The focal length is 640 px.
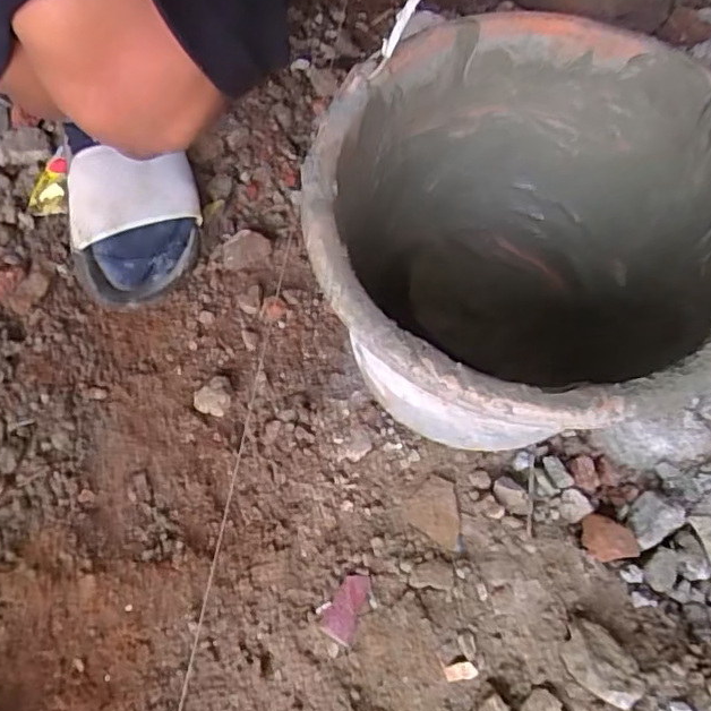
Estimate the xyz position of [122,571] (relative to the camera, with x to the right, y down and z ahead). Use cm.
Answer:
(-16.4, 15.2, 43.2)

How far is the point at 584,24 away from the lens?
1.431 feet

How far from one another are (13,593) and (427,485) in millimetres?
300

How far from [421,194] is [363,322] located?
234 millimetres

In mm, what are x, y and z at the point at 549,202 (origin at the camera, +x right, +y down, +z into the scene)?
(150, -120, 523)

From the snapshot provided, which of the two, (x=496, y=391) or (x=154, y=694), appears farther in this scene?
(x=154, y=694)

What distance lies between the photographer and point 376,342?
0.312 m

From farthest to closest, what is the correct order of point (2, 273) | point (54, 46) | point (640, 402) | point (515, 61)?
point (2, 273)
point (515, 61)
point (640, 402)
point (54, 46)

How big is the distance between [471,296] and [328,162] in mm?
235

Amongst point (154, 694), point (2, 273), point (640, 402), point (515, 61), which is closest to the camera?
point (640, 402)

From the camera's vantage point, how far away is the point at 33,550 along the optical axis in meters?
0.429

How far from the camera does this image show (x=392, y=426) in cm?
49.9

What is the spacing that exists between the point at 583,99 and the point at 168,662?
48.1 centimetres

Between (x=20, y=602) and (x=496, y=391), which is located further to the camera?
(x=20, y=602)

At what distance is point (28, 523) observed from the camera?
439mm

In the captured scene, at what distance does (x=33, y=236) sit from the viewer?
0.557 metres

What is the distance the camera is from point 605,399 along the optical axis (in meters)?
0.304

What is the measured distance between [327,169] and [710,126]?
0.248m

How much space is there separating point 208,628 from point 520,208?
399 millimetres

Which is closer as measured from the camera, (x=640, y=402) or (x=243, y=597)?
(x=640, y=402)

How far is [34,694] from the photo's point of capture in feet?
1.269

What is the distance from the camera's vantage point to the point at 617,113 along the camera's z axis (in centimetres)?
46.6

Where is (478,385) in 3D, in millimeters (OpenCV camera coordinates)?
(56, 14, 303)
